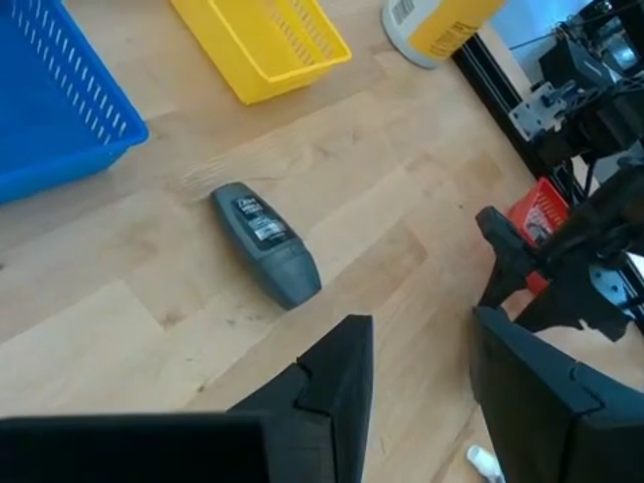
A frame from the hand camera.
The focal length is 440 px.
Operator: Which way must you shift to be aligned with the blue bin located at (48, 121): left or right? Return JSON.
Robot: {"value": "left"}
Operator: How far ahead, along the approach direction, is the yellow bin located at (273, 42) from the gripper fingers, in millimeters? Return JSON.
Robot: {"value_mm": 382}
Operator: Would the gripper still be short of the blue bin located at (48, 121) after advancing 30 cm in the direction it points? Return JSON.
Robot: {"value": false}
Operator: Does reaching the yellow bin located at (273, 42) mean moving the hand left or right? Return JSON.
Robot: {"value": "left"}
